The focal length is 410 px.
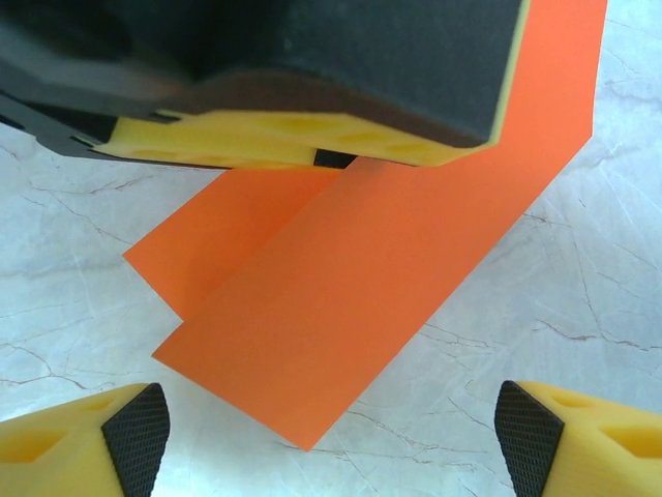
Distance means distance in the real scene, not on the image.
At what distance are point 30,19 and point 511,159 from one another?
17.8cm

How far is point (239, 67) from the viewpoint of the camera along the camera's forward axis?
28 millimetres

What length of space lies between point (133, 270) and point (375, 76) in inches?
5.32

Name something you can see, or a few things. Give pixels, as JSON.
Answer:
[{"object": "sheet", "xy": [352, 280]}]

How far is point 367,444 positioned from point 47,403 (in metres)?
0.111

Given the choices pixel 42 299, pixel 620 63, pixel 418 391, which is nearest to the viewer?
pixel 42 299

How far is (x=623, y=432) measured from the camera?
69mm

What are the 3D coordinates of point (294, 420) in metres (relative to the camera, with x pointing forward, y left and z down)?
(0.143, 0.011, 0.060)

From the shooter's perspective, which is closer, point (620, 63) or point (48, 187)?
point (48, 187)

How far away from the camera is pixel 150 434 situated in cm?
8.6

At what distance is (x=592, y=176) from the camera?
190mm

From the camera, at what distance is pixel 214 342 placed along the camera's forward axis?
125mm

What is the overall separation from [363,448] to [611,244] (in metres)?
0.145

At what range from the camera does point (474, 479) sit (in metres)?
0.157

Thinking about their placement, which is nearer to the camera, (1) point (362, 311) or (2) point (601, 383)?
(1) point (362, 311)

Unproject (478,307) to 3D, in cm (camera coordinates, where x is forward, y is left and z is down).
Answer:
(16.8, -6.3, 2.4)

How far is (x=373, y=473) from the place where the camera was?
0.491 ft

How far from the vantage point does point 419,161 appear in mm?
74
